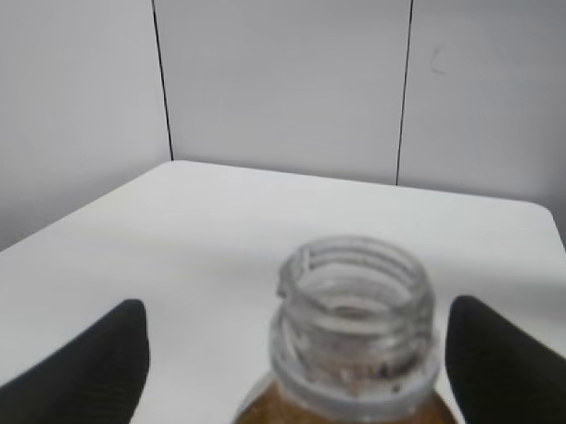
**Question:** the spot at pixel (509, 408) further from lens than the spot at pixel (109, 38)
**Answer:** No

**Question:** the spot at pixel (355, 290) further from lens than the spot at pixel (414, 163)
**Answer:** No

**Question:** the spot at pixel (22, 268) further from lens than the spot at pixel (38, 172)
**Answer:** No

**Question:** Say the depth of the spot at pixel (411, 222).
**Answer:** Approx. 21.2 inches

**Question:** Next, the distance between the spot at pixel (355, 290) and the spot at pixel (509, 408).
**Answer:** Approx. 12.1 inches

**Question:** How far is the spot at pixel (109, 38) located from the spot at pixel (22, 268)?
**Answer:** Approx. 13.8 inches

